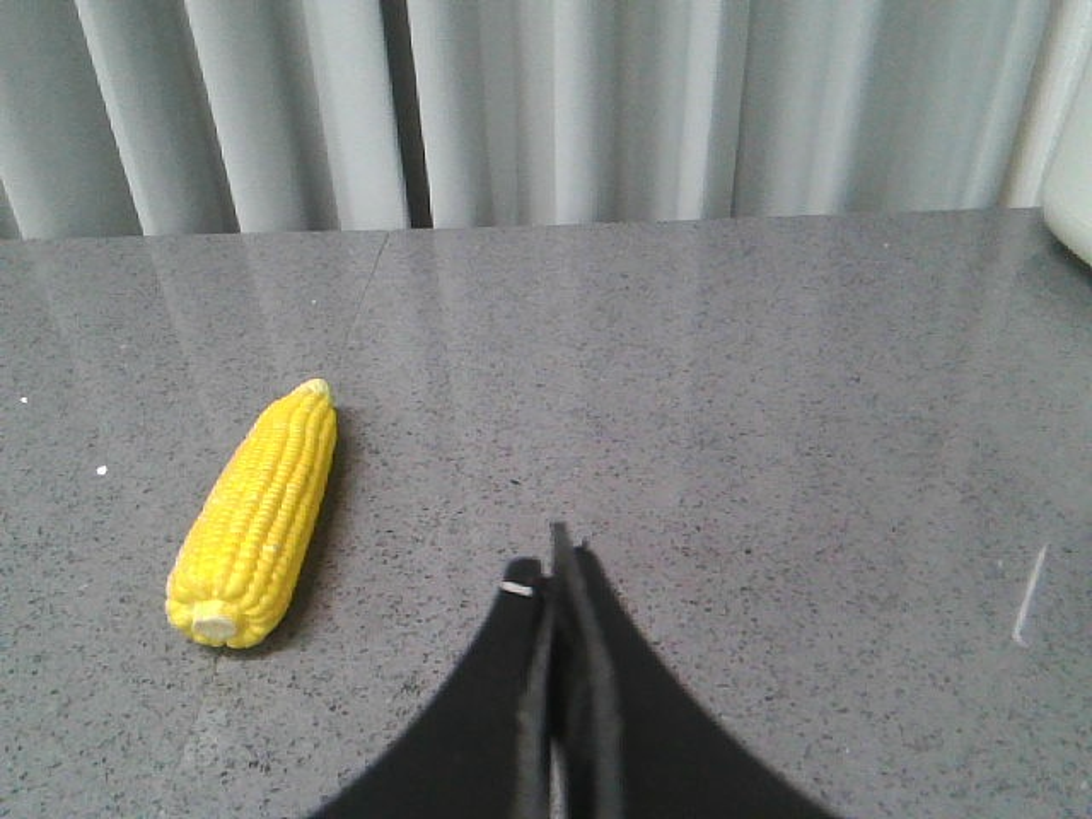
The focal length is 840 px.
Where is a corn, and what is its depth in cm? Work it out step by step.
Position in the image: (241, 555)
Opposite edges: (212, 492), (311, 530)
Apparent size = √((311 − 212)² + (530 − 492)²) = 106 px
Real size ≈ 4.6 cm
Distance = focal length × real size ÷ apparent size = 840 × 4.6 ÷ 106 = 36.5 cm
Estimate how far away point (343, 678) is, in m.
0.348
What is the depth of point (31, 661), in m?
0.359
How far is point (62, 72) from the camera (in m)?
0.699
